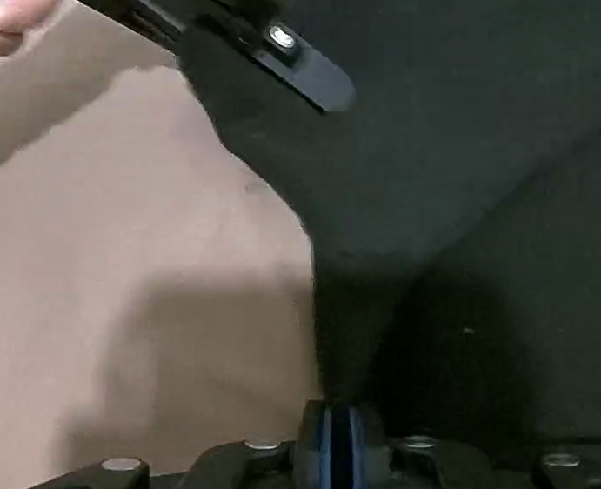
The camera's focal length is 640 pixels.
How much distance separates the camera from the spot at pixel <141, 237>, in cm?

roughly 23.9 cm

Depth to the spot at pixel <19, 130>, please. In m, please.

roughly 0.324 m

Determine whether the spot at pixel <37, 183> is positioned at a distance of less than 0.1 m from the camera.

no

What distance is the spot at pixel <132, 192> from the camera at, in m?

roughly 0.259 m

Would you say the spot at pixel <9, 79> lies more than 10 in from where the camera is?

yes

